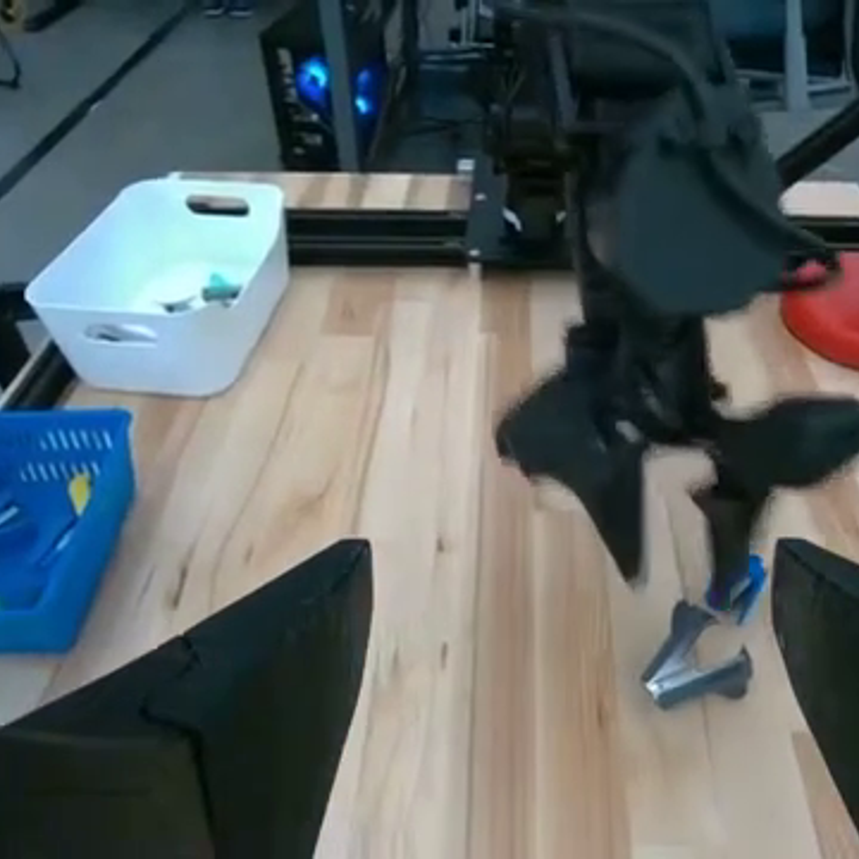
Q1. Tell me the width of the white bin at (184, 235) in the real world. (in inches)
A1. Around 7.4 in, I'd say.

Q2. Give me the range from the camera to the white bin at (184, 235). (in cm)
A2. Roughly 68.1 cm.

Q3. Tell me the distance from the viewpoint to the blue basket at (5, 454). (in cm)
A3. 49.6 cm.

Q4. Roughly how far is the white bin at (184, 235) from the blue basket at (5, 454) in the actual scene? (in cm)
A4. Just about 26.8 cm.

